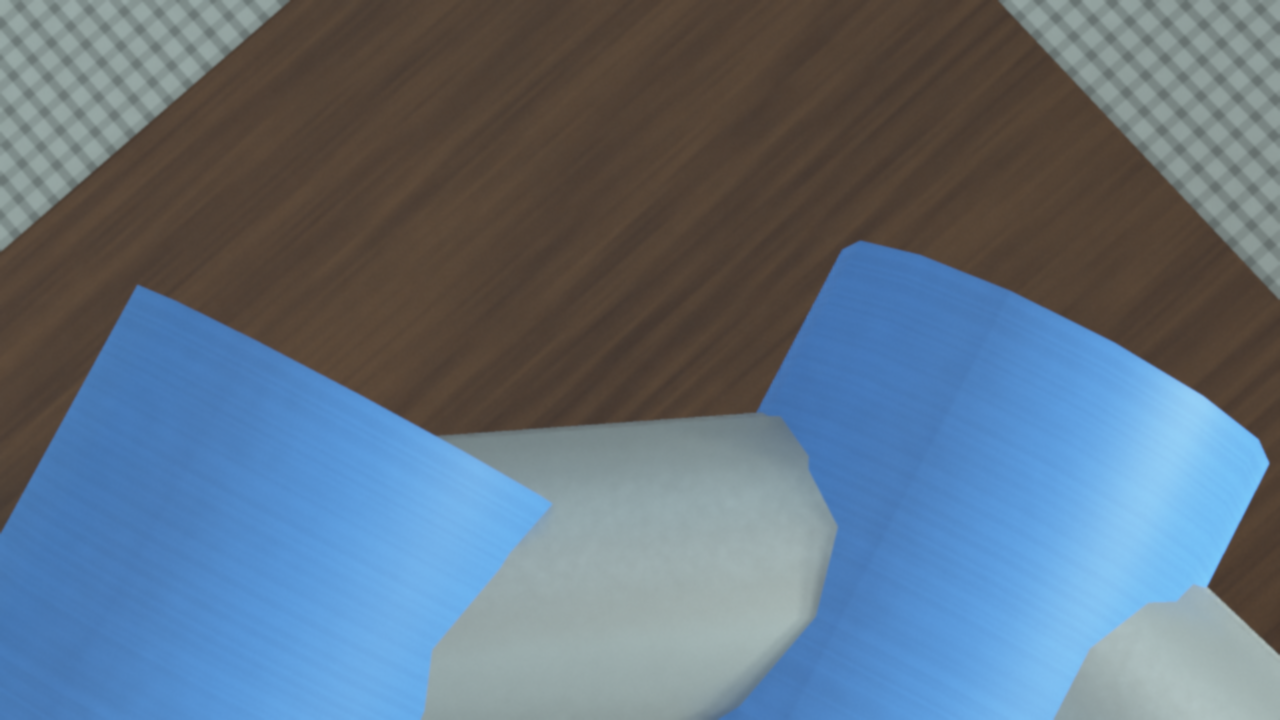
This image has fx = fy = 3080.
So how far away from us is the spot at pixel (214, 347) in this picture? 599 mm
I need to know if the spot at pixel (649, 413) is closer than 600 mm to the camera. no
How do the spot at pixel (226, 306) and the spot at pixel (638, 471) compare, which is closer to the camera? the spot at pixel (638, 471)
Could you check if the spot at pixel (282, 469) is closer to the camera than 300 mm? no
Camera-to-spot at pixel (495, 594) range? 611 mm
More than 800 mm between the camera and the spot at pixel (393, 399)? yes
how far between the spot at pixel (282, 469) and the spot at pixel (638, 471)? 78 mm
